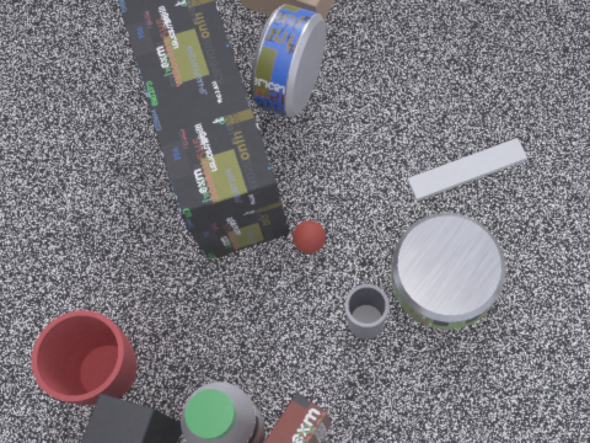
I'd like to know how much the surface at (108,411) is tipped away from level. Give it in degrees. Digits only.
0

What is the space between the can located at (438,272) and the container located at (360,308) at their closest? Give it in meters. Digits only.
0.013

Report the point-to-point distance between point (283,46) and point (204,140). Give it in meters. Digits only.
0.104

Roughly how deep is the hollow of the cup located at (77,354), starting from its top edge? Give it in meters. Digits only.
0.065

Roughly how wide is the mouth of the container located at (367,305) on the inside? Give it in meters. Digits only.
0.027

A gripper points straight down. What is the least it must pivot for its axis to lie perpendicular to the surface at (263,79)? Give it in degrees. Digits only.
55

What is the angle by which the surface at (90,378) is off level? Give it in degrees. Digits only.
0

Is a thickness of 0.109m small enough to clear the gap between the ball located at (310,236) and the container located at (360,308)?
no

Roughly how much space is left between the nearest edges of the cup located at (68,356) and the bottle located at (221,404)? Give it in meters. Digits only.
0.049

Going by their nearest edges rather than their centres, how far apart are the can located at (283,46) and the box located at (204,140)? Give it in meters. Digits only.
0.005

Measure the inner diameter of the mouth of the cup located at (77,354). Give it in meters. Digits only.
0.054

